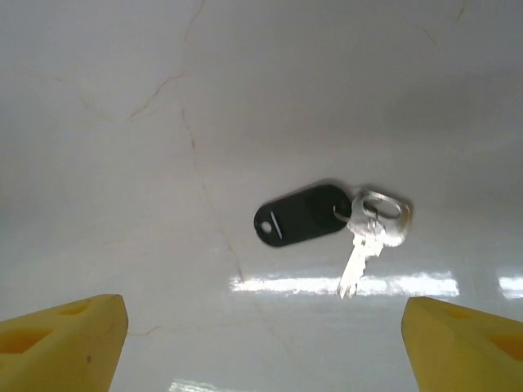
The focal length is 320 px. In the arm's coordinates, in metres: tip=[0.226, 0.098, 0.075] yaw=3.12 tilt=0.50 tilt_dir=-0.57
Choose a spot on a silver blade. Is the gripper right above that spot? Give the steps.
Silver blade: pixel (359, 260)
Where the gripper would land: (319, 244)
Gap right in the picture ≈ 0.019 m
Gap up in the picture ≈ -0.005 m
Picture right, in the arm's axes = (cos(yaw), sin(yaw)) = (cos(3.12), sin(3.12)) = (-1.000, 0.022)
Picture up, in the arm's axes = (-sin(yaw), cos(yaw)) = (-0.022, -1.000)
Move = gap right × picture right + gap up × picture up = 0.019 × (-1.000, 0.022) + (-0.005) × (-0.022, -1.000) = (-0.019, 0.005) m
Target = tip + move = (0.226, 0.098) + (-0.019, 0.005) = (0.207, 0.103) m
Length of the move = √((-0.019)² + 0.005²) = 0.01965 m
Lined up (within 0.02 m)? 0.01965 < 0.02, so yes
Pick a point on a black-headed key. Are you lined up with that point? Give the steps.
Black-headed key: pixel (302, 214)
Where the gripper would land: (319, 244)
Gap right in the picture ≈ -0.007 m
Gap up in the picture ≈ 0.014 m
Picture right, in the arm's axes = (cos(yaw), sin(yaw)) = (cos(3.12), sin(3.12)) = (-1.000, 0.022)
Picture up, in the arm's axes = (-sin(yaw), cos(yaw)) = (-0.022, -1.000)
Move = gap right × picture right + gap up × picture up = -0.007 × (-1.000, 0.022) + 0.014 × (-0.022, -1.000) = (0.007, -0.014) m
Target = tip + move = (0.226, 0.098) + (0.007, -0.014) = (0.233, 0.084) m
Length of the move = √(0.007² + (-0.014)²) = 0.016 m
Lined up (within 0.02 m)? 0.016 < 0.02, so yes
